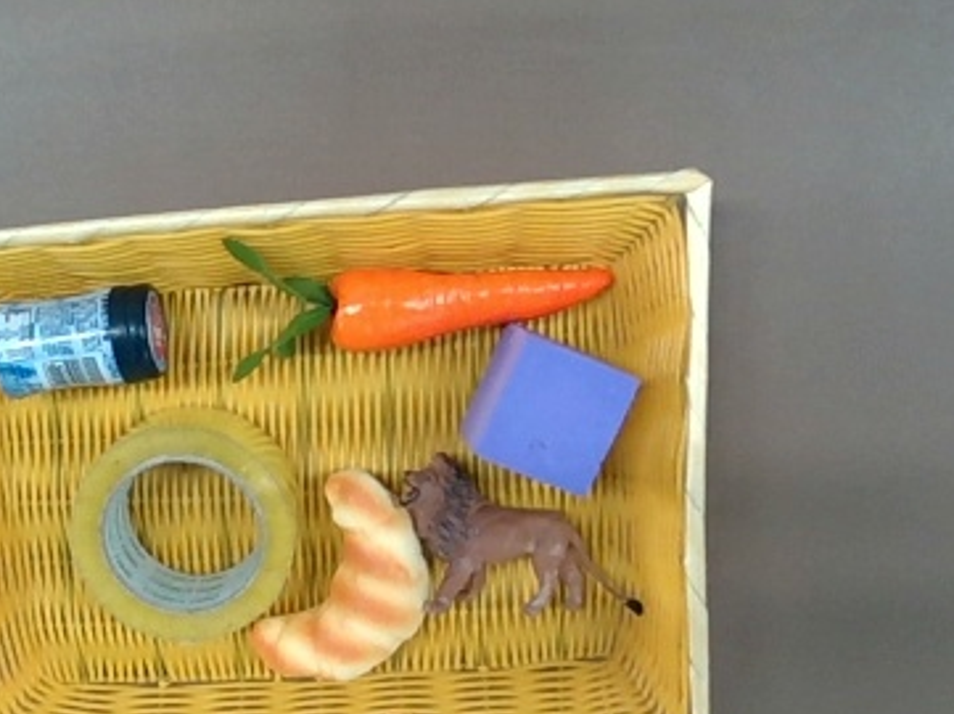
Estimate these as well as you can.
Q1. Is the tape closer to the image's left edge than to its right edge?
A1. yes

Q2. If both were moved onto an empty tray, which would take up more of its surface, the tape or the yellow basket at (91, 712)?
A2. the yellow basket

